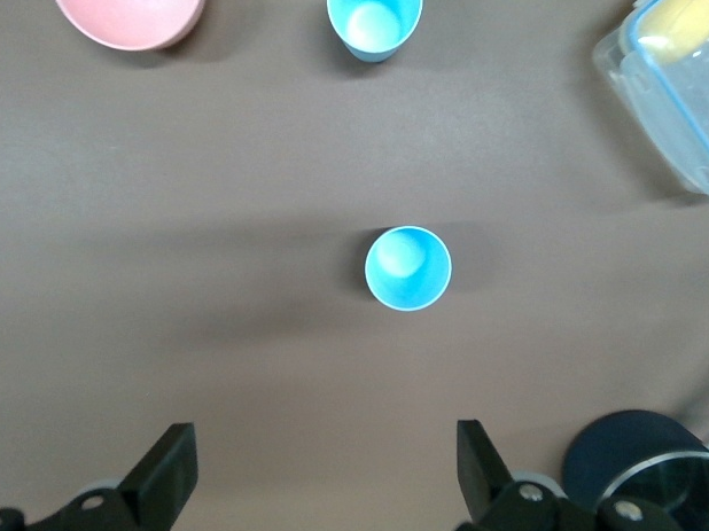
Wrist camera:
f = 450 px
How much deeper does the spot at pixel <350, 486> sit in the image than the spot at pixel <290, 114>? 9.5 cm
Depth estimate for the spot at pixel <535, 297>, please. 47.4 cm
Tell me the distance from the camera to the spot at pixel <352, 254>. 46.9 cm
